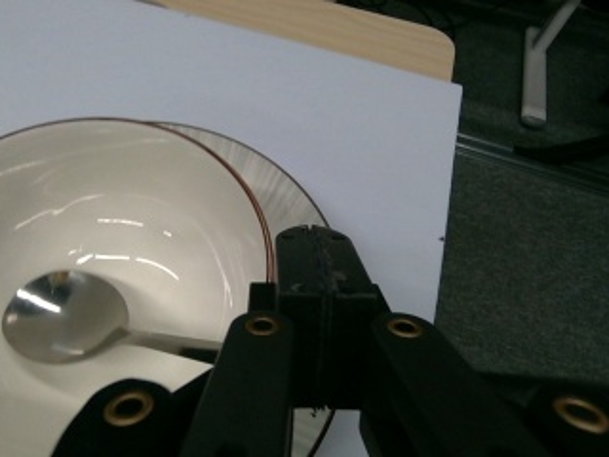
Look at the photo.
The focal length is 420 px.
What's the depth to the white bowl near 58,237?
A) 5.5 cm
B) 27.0 cm
C) 15.9 cm
D) 9.4 cm
C
Depth reading at the surface at 474,48?
A) 16.6 cm
B) 34.6 cm
C) 71.9 cm
D) 149.4 cm
D
Tell me the distance between the white bowl near 58,237 and the surface at 379,377.
A) 14.5 cm
B) 45.7 cm
C) 25.8 cm
A
How far is the surface at 379,377 from where the picture was taken?
A) 14.0 cm
B) 56.2 cm
C) 7.0 cm
D) 28.0 cm
C
